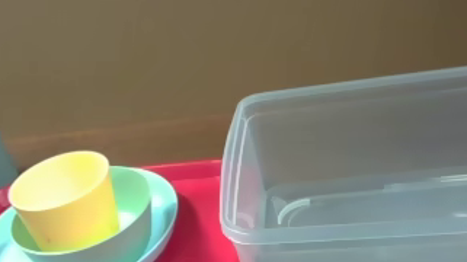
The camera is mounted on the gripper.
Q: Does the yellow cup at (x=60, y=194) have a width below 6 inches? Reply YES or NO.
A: YES
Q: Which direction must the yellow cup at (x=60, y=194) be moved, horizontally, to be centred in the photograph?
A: right
